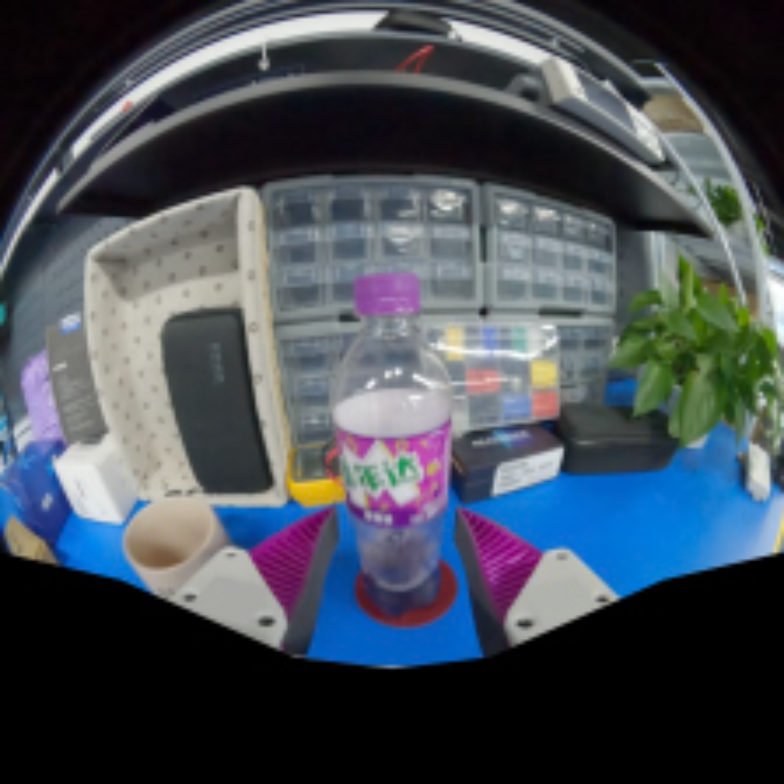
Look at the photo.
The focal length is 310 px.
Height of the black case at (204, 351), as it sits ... 22.2 centimetres
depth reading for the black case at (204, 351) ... 25.8 centimetres
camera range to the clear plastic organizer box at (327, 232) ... 32.5 centimetres
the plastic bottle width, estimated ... 5.1 centimetres
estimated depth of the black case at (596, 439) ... 31.6 centimetres
